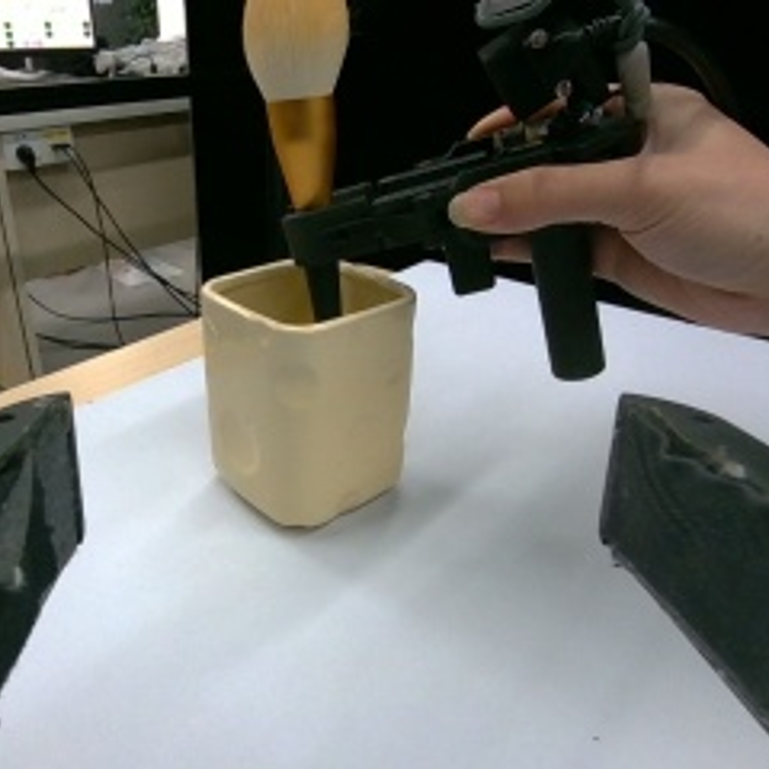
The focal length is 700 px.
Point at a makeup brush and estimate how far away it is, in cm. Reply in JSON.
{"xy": [299, 110], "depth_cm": 29.0}
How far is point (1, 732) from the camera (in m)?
0.249
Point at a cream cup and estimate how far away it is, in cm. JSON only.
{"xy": [309, 392], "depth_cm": 30.0}
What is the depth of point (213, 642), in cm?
28.5
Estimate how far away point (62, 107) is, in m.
1.092
